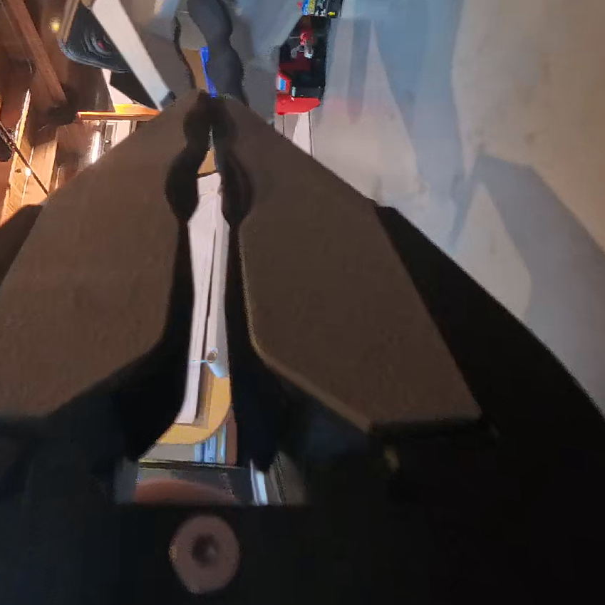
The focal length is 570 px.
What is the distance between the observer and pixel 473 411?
0.075 m

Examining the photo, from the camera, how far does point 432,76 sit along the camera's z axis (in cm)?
17.6

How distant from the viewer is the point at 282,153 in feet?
0.344

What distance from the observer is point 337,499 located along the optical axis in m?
0.065

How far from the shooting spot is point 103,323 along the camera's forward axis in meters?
0.075

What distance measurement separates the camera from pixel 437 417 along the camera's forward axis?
73mm

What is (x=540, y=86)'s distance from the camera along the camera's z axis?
0.386 ft

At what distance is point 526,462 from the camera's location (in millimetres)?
71
